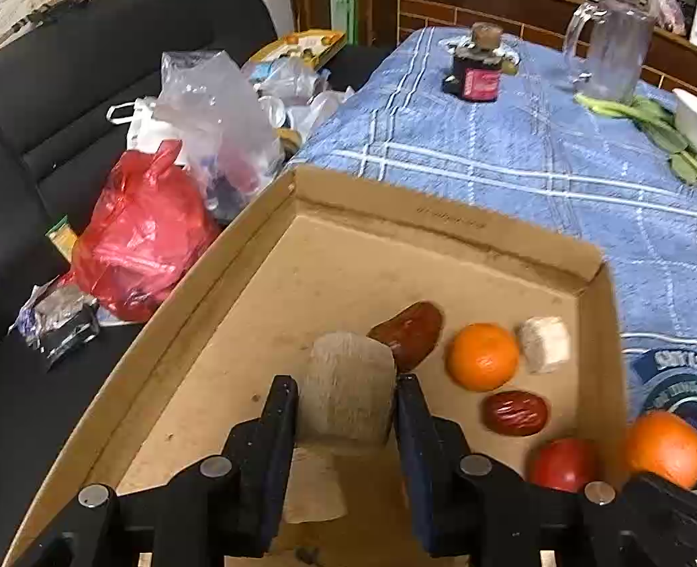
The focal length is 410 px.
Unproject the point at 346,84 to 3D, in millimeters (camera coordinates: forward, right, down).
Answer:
(999, -4, -524)

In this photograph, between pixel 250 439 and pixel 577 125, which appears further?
pixel 577 125

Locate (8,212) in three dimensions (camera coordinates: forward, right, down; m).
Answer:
(0.606, -0.676, -0.139)

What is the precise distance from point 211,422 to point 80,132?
2.753 feet

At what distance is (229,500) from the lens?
72 millimetres

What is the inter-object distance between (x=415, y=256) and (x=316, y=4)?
1.385 m

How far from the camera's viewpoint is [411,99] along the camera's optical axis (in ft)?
1.272

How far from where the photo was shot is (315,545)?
0.138 m

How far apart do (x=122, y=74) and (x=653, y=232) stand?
1021 millimetres

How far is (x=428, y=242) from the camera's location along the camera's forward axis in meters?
0.253

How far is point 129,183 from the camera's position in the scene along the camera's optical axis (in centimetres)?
51.1

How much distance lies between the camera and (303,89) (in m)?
0.894

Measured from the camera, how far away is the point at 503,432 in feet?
0.547

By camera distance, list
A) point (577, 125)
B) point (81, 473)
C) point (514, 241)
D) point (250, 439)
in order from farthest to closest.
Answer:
point (577, 125)
point (514, 241)
point (81, 473)
point (250, 439)

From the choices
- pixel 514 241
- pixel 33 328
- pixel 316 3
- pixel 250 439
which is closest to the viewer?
pixel 250 439

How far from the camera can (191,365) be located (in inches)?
7.54

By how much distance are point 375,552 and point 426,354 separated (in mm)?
93

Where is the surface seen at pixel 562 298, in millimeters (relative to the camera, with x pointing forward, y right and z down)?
(234, 134, 10)

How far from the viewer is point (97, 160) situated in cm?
74.7

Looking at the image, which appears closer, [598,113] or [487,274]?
[487,274]

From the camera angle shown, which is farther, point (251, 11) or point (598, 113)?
point (251, 11)

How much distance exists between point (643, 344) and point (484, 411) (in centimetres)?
13.1

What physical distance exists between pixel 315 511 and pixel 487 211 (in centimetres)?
18.0
